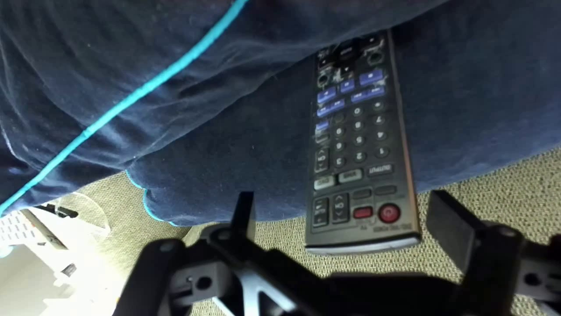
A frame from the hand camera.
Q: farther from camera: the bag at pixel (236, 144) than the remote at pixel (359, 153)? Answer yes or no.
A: Yes.
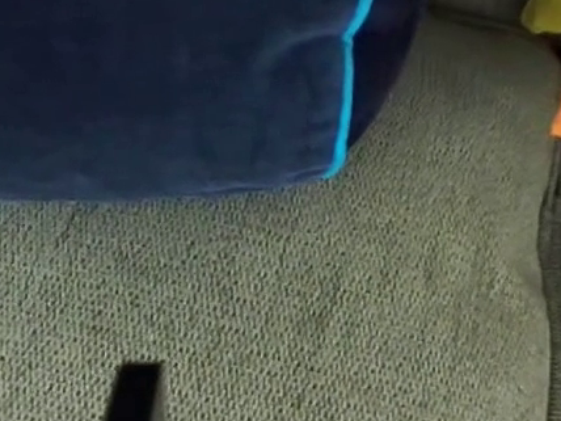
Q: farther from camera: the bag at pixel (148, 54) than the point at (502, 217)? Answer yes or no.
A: No.
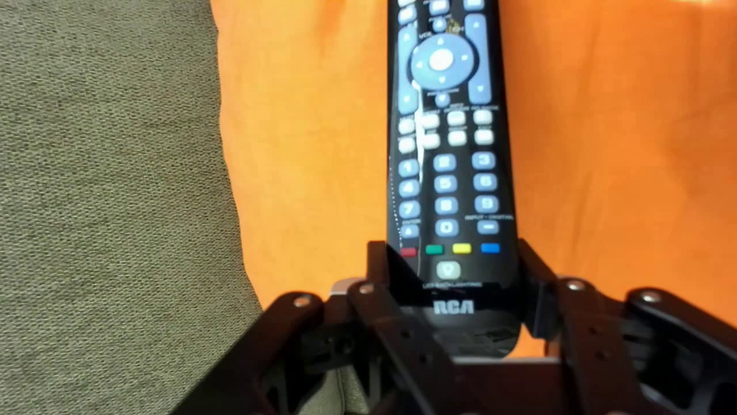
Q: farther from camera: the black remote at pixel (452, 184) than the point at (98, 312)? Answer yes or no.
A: No.
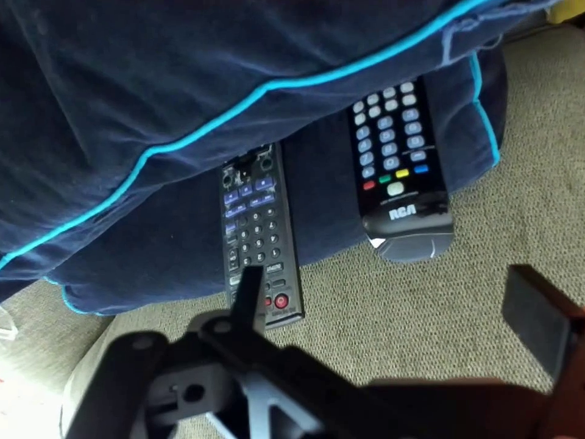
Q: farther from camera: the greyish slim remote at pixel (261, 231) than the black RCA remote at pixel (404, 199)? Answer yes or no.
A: Yes.
